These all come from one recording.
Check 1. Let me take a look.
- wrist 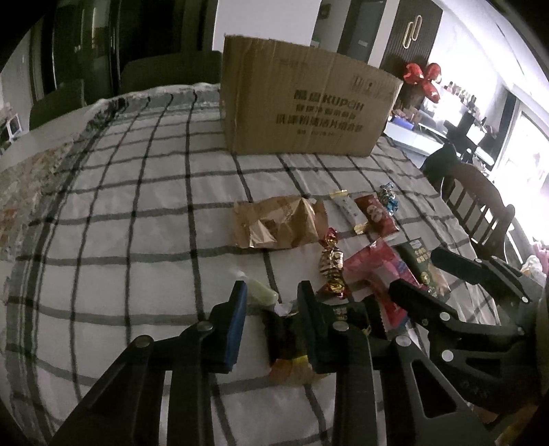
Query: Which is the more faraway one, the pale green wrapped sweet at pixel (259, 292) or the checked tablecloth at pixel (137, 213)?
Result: checked tablecloth
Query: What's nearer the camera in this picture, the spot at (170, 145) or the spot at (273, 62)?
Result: spot at (273, 62)
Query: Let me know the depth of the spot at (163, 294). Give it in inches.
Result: 5.4
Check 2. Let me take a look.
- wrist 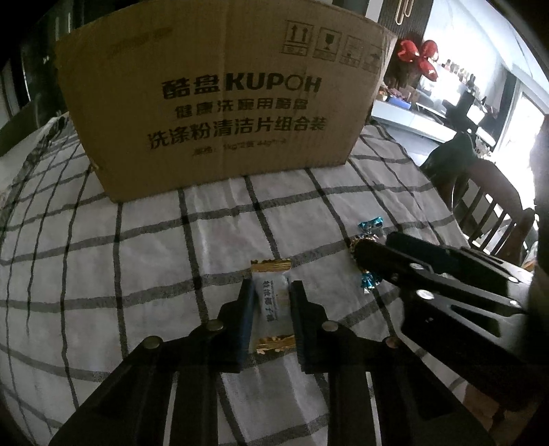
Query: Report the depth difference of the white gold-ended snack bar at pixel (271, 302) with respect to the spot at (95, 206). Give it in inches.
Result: -1.1
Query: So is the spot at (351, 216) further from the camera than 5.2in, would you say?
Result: yes
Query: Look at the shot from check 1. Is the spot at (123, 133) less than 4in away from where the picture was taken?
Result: no
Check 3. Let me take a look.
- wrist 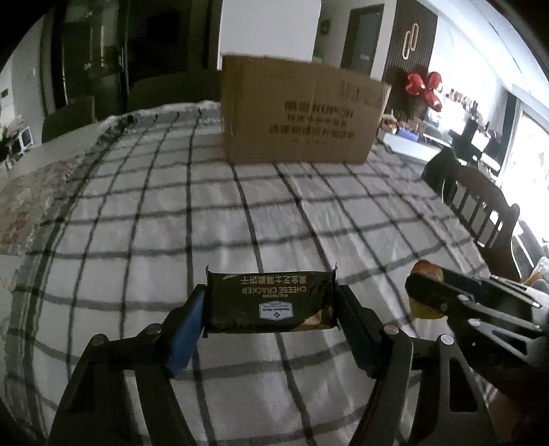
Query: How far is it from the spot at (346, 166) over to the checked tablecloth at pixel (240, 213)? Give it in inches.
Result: 7.9
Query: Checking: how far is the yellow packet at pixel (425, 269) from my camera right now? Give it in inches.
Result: 4.9
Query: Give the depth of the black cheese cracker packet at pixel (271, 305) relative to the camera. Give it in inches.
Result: 4.3
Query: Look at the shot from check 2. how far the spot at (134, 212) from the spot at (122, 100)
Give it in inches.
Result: 3.6
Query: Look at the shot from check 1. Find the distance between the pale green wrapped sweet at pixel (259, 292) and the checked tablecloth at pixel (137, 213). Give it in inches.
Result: 5.5
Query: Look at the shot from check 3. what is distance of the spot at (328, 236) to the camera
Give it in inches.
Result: 8.0
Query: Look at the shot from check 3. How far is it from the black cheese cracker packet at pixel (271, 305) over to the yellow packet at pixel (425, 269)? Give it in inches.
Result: 4.6
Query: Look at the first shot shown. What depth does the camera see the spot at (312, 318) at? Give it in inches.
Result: 3.3
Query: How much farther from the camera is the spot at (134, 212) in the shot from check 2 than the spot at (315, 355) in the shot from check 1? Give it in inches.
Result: 3.2
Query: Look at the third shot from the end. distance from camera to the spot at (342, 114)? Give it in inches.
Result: 9.1
